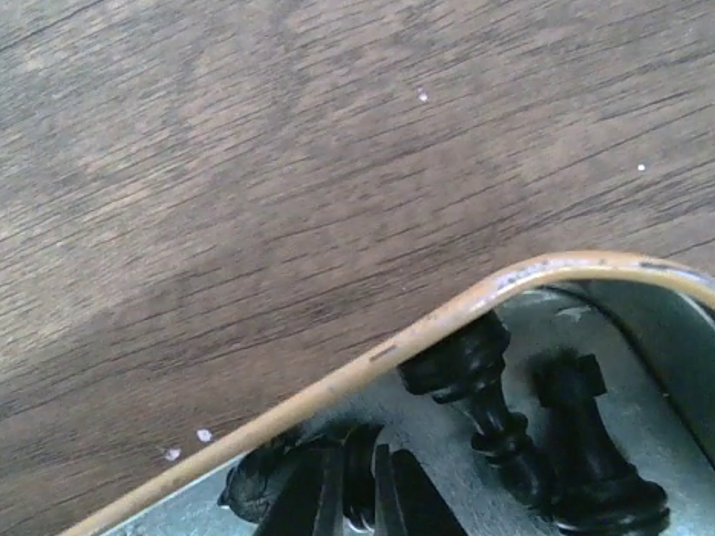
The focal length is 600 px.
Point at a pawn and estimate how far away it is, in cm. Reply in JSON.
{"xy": [611, 515], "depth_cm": 9.0}
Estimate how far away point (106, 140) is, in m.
0.132
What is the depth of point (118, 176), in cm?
13.1
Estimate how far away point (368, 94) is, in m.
0.123
